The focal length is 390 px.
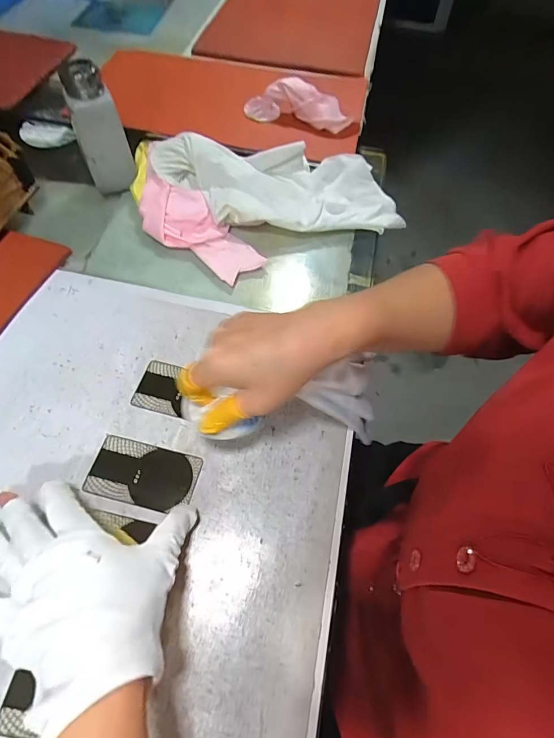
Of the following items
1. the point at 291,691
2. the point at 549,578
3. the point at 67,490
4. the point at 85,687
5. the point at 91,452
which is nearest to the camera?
the point at 549,578

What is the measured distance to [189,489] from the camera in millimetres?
316

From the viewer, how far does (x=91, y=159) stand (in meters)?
0.460

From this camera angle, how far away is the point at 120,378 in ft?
1.192

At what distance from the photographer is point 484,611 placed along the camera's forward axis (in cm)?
16.8

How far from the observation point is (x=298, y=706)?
0.818 ft

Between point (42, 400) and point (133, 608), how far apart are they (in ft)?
0.695

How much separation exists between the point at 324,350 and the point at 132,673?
201mm

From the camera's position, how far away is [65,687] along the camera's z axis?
0.605 ft

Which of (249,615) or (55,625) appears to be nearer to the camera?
(55,625)

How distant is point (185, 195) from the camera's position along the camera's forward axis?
48.2 centimetres

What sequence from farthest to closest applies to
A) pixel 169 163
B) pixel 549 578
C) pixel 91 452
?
1. pixel 169 163
2. pixel 91 452
3. pixel 549 578

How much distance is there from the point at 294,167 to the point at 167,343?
11.20 inches

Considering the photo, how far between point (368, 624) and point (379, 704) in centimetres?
5.3

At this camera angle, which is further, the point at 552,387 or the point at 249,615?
the point at 249,615

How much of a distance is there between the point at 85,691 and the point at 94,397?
0.224m

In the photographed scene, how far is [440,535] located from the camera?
0.211 meters

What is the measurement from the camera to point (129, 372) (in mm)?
368

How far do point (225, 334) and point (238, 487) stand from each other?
0.130m

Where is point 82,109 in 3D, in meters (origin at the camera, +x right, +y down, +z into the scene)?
(-0.208, -0.278, 0.418)

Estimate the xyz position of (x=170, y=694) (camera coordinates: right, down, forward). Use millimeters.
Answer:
(-68, 208, 250)

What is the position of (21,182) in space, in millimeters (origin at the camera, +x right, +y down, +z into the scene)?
(-295, -216, 452)

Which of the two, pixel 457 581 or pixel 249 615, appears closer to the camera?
pixel 457 581
